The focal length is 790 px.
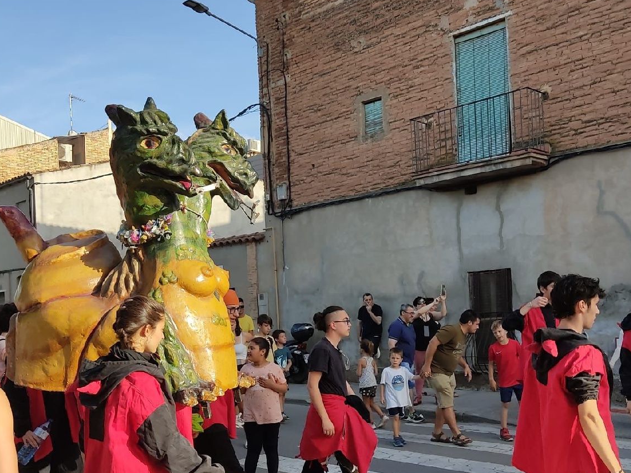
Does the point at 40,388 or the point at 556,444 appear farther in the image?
the point at 40,388

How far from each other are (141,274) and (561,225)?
9536mm

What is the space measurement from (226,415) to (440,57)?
36.1 feet

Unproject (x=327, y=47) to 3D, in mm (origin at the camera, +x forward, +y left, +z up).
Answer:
(16819, -264, 3960)

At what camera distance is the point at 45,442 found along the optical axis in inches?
201

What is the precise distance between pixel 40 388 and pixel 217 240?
1486cm

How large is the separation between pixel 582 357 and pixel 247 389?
3.68m

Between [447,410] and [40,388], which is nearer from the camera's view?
[40,388]

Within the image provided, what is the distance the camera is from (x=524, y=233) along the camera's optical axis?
43.7 feet

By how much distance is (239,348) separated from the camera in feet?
35.9

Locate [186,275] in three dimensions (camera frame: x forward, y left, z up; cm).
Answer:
(458, 75, -23)

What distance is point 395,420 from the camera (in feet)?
29.7

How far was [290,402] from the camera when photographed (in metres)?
13.5

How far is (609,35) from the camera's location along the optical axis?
487 inches

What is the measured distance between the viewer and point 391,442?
359 inches

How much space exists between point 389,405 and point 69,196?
18788mm

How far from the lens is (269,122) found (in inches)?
710

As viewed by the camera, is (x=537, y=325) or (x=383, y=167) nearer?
(x=537, y=325)

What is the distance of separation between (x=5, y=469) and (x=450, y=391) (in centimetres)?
713

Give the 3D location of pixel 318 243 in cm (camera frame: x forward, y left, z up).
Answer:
(1686, -7, -16)

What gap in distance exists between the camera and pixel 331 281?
16.5 meters

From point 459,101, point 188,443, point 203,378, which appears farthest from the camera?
point 459,101

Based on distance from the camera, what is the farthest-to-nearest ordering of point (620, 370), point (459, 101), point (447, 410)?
point (459, 101), point (447, 410), point (620, 370)
